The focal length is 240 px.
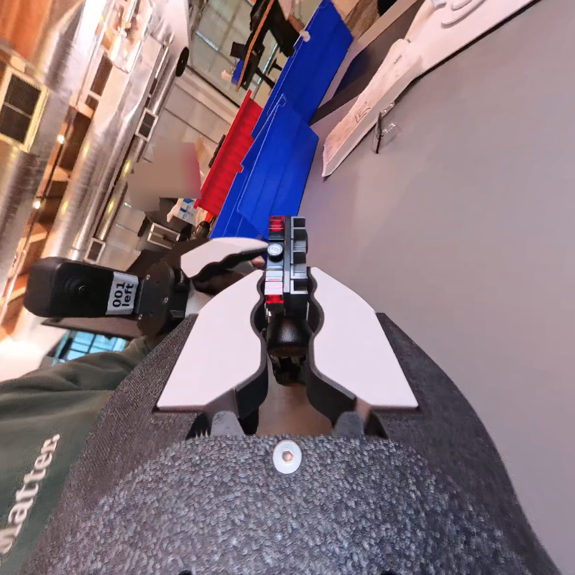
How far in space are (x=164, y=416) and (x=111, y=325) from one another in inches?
34.59

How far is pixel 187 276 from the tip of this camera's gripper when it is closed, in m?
0.120

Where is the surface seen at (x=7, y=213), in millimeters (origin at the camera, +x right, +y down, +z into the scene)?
(-3211, -847, 2768)

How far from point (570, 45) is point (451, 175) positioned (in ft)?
0.289

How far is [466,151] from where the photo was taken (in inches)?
7.18

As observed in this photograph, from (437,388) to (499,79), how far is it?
250 mm

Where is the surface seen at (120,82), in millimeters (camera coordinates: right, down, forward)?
(-3064, -3769, 4435)

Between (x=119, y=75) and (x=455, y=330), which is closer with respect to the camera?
(x=455, y=330)

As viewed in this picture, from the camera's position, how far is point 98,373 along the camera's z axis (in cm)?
33.5

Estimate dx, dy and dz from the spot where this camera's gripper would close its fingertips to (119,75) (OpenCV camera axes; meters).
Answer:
(-3.065, -3.847, 4.245)

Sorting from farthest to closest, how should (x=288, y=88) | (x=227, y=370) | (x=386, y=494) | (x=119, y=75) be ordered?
(x=119, y=75), (x=288, y=88), (x=227, y=370), (x=386, y=494)

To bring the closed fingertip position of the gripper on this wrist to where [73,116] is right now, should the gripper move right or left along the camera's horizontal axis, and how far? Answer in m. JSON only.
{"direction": "left", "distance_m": 3.588}

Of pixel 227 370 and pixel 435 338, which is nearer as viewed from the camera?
pixel 227 370

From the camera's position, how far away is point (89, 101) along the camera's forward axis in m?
4.427

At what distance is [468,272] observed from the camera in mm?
146

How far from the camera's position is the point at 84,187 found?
189.16 inches

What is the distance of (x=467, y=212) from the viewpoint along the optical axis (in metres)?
0.162

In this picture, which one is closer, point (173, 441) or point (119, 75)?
point (173, 441)

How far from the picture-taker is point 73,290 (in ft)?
0.604

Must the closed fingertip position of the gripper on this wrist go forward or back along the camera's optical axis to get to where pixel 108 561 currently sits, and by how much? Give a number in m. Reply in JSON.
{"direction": "back", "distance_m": 0.107}

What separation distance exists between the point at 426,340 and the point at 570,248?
78mm

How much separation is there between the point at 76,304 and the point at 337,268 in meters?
0.234

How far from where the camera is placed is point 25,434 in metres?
0.229

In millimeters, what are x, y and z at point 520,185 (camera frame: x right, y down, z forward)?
(136, -60, 141)

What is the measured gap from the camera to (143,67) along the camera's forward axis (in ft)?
15.444

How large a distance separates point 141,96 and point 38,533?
6906 millimetres

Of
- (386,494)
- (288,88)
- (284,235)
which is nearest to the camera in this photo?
(386,494)
